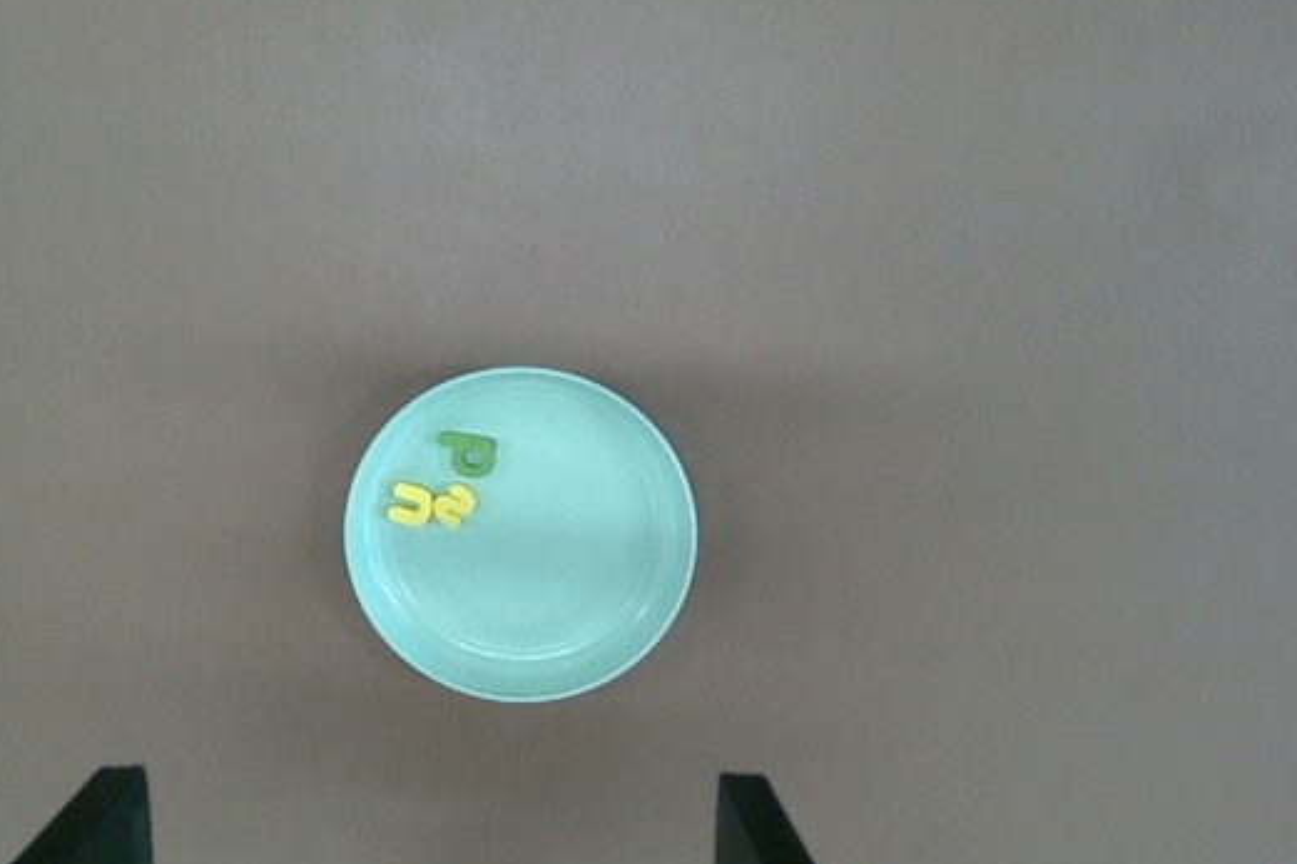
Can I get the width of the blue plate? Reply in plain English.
Best guess: 19.9 centimetres.
